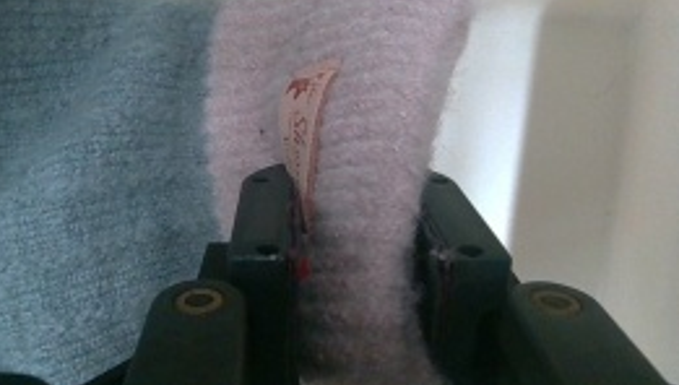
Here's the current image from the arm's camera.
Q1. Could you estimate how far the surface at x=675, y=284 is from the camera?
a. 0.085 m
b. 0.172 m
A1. b

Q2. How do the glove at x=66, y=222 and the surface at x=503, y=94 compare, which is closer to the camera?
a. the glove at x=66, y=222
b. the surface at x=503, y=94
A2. a

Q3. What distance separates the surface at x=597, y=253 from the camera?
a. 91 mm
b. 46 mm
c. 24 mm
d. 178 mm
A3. d

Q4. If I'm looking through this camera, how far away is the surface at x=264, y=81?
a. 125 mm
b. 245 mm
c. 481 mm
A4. a

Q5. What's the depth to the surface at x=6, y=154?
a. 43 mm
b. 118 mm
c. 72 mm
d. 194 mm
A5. b

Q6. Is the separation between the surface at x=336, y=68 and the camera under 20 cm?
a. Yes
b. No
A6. a

